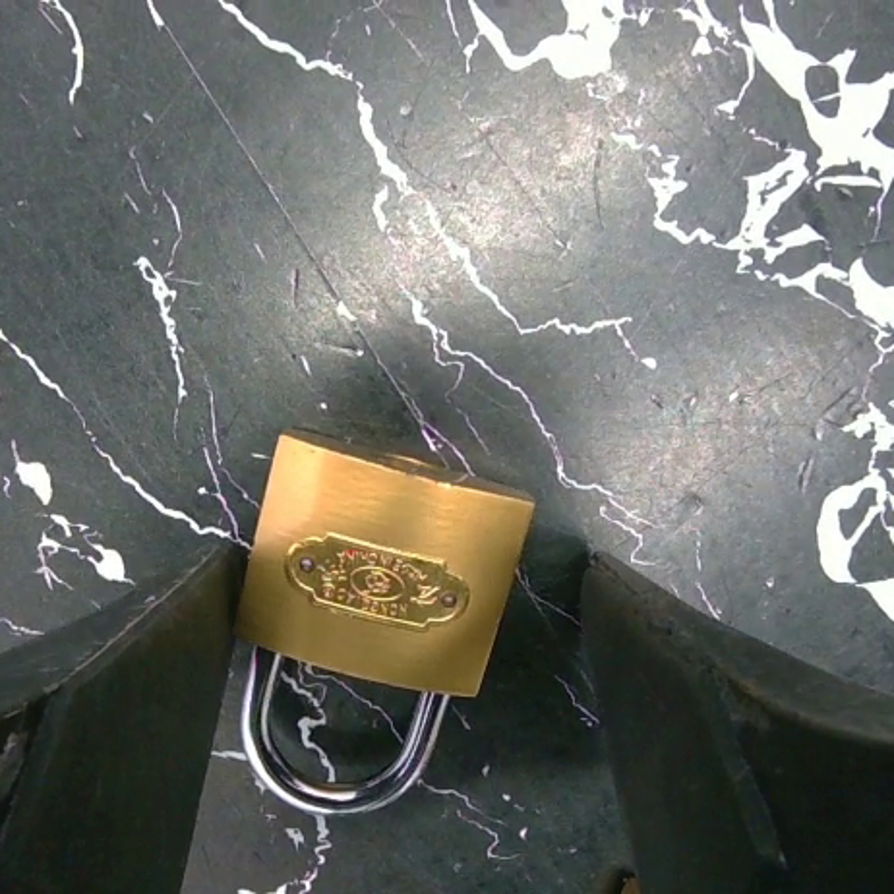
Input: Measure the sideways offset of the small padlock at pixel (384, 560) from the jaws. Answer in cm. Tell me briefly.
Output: 0.4 cm left, approximately.
